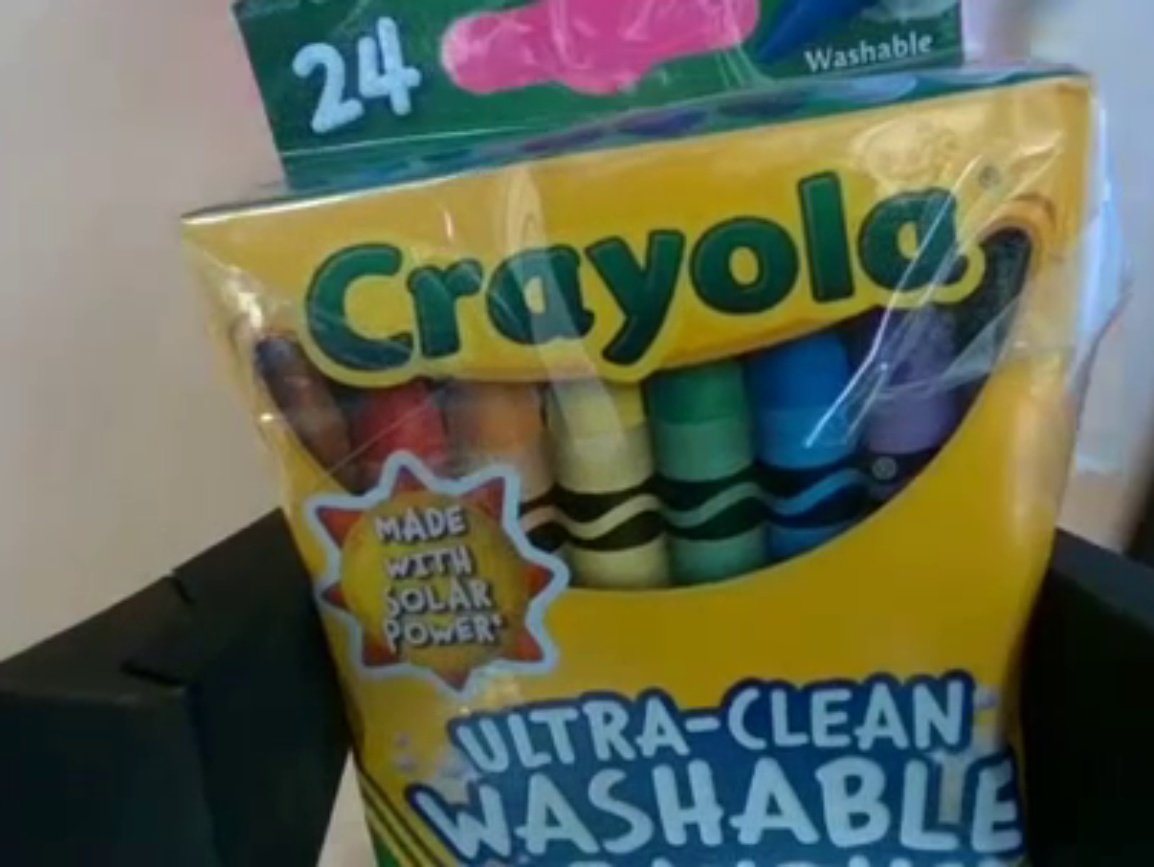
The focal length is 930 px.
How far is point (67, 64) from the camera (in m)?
0.20
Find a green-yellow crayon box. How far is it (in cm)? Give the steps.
Position in the image: (658, 366)
Endpoints: (298, 545), (1068, 454)
Size in the image = √((1068 - 298)² + (545 - 454)²) = 775 px
True size ≈ 6.5 cm
Distance = focal length · true size / size in the image = 930 · 6.5 / 775 = 7.8 cm
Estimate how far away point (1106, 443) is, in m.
0.34
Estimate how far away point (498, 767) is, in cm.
8.3
